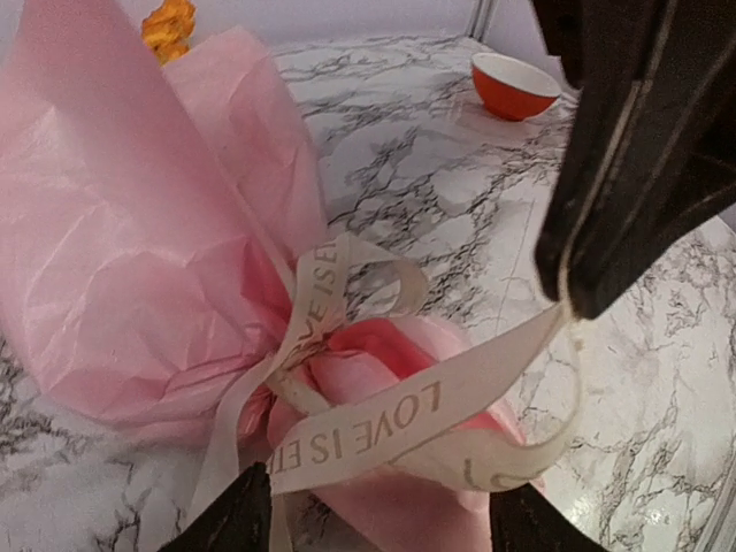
After spinning the image half a turn, is the pink paper at <142, 178> on the left-hand side? No.
Taking max over x of the image's centre point and the pink paper at <142, 178>, which would be picked, the object or the centre? The centre.
